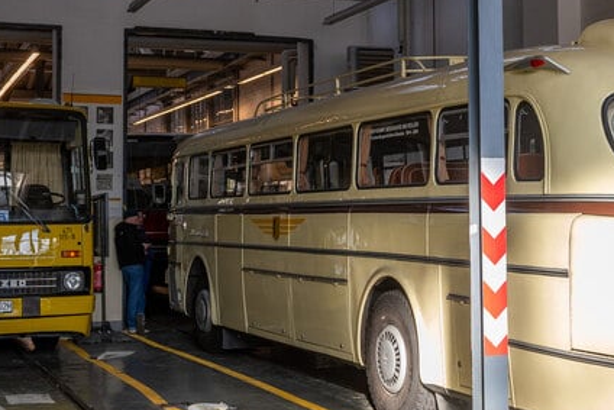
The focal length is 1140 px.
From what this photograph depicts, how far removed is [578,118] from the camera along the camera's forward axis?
277 inches

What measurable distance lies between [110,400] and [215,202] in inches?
143

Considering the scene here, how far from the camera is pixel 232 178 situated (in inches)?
499

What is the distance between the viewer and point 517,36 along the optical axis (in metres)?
14.9

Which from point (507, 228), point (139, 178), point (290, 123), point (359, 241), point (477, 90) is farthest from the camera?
point (139, 178)

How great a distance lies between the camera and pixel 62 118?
40.7 ft

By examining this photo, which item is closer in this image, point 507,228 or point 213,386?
point 507,228

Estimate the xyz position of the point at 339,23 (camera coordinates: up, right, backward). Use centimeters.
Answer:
(300, 54, -1879)

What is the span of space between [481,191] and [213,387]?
17.2 ft

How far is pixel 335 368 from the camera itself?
12.3 metres

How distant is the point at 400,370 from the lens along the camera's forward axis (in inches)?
349

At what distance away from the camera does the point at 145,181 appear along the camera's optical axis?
23675 millimetres

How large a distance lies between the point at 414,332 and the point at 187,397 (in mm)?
2603

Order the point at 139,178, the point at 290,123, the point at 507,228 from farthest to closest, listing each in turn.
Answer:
the point at 139,178, the point at 290,123, the point at 507,228

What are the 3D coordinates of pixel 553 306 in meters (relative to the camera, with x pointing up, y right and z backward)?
(-0.61, 1.49, -6.89)

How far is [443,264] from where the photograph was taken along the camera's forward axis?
8.15 metres

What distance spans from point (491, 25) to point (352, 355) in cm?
412

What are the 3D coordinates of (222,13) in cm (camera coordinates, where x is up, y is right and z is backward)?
(304, -135, -1806)

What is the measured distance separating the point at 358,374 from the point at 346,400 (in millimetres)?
1618

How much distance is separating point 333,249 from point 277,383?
1909 millimetres

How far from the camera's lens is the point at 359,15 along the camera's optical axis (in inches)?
745

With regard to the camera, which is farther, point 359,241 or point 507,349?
point 359,241
